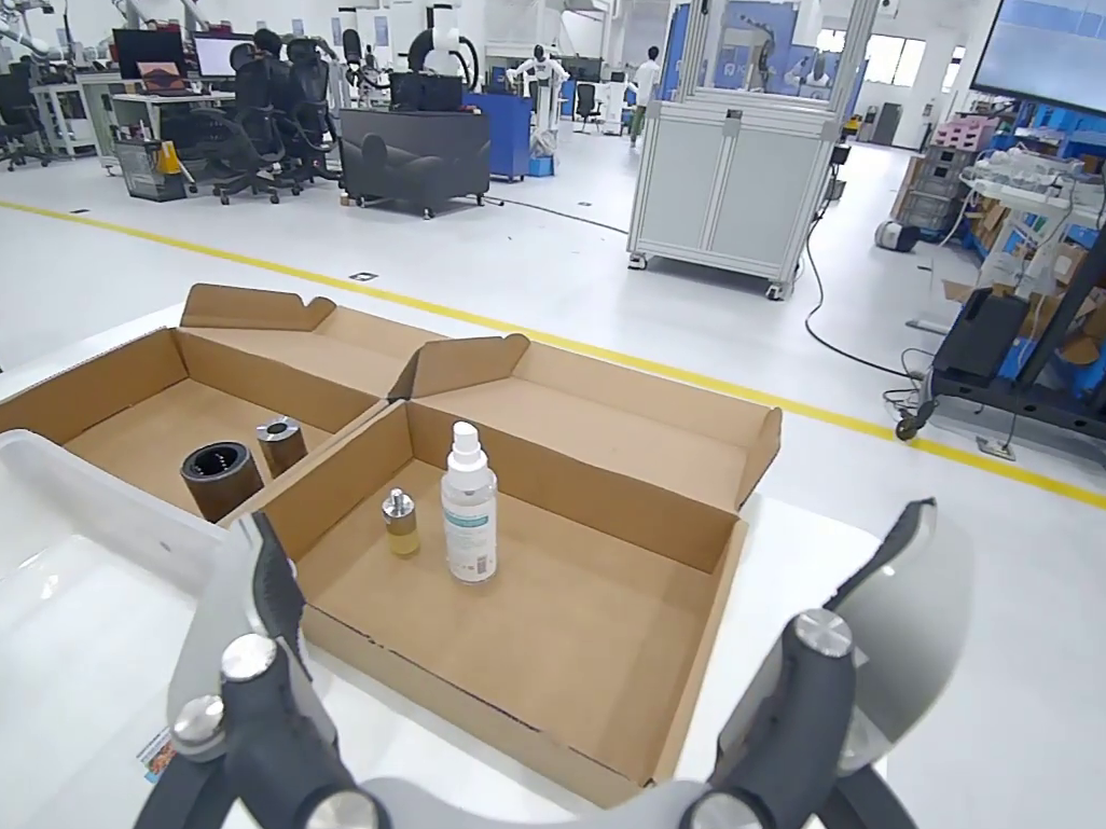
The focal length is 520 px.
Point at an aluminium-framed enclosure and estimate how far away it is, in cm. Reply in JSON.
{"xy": [736, 178], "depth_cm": 225.5}
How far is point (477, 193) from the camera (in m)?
3.47
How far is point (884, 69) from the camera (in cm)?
442.6
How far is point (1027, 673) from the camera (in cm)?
97.6
